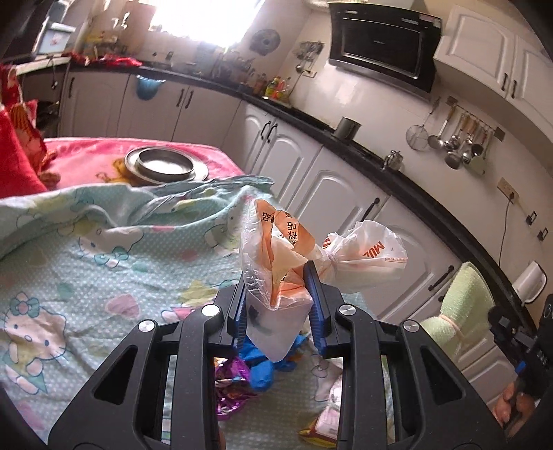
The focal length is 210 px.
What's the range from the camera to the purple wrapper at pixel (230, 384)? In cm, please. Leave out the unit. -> 15.0
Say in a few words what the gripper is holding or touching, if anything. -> A clear plastic wrapper with orange print
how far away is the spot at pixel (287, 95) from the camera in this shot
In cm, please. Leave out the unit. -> 168.5
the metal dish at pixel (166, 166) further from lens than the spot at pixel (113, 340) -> yes
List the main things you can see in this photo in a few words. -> Patterned cloth, metal dish, plastic packaging, wrappers, white cabinets, dark countertop, hanging utensils
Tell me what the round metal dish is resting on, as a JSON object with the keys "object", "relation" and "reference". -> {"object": "round metal dish", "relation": "on", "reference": "red and pink cloth"}
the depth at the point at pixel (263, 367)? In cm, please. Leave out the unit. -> 14.4
